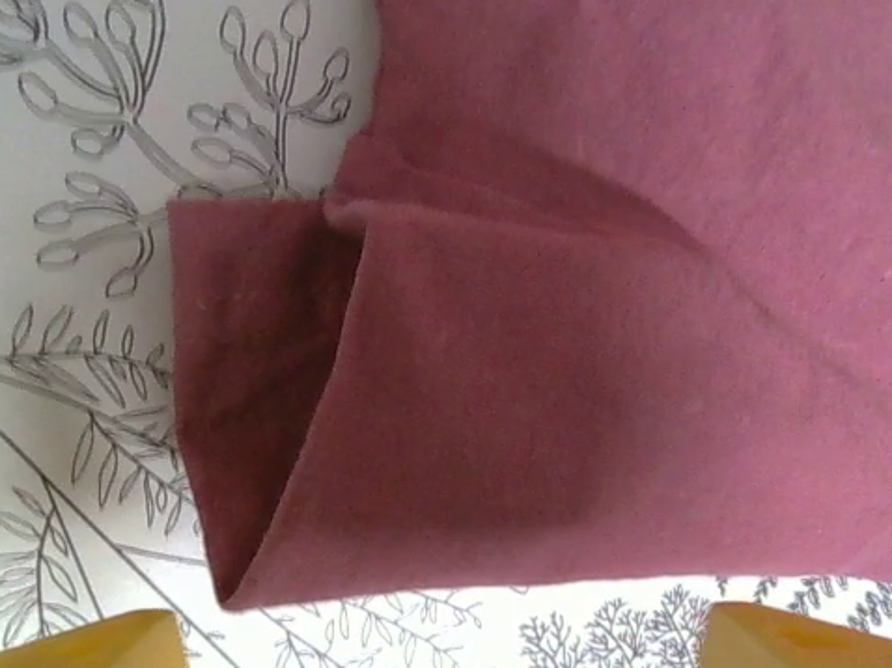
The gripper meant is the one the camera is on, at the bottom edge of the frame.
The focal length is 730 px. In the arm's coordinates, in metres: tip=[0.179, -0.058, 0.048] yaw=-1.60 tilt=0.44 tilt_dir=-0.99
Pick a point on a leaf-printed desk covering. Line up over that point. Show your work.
Leaf-printed desk covering: pixel (105, 68)
Spot straight below the gripper: (403, 584)
Gap right in the image: about -0.035 m
Gap up in the image: about 0.074 m
Image right, in the arm's axes = (cos(yaw), sin(yaw)) = (cos(-1.60), sin(-1.60)) = (-0.029, -1.000)
Image up, in the arm's axes = (-sin(yaw), cos(yaw)) = (1.000, -0.029)
Move = gap right * image right + gap up * image up = -0.035 * (-0.029, -1.000) + 0.074 * (1.000, -0.029) = (0.075, 0.033) m
New position = tip + move = (0.179, -0.058) + (0.075, 0.033) = (0.254, -0.025) m
Distance to move = sqrt(0.075^2 + 0.033^2) = 0.082 m
Lined up already (within 0.02 m)? 0.082 >= 0.02, so no
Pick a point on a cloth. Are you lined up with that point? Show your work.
Cloth: pixel (642, 295)
Spot straight below the gripper: (403, 584)
Gap right in the image: about 0.043 m
Gap up in the image: about 0.040 m
Image right, in the arm's axes = (cos(yaw), sin(yaw)) = (cos(-1.60), sin(-1.60)) = (-0.029, -1.000)
Image up, in the arm's axes = (-sin(yaw), cos(yaw)) = (1.000, -0.029)
Move = gap right * image right + gap up * image up = 0.043 * (-0.029, -1.000) + 0.040 * (1.000, -0.029) = (0.039, -0.044) m
New position = tip + move = (0.179, -0.058) + (0.039, -0.044) = (0.218, -0.102) m
Distance to move = sqrt(0.039^2 + (-0.044)^2) = 0.059 m
Lined up (within 0.02 m)? 0.059 >= 0.02, so no
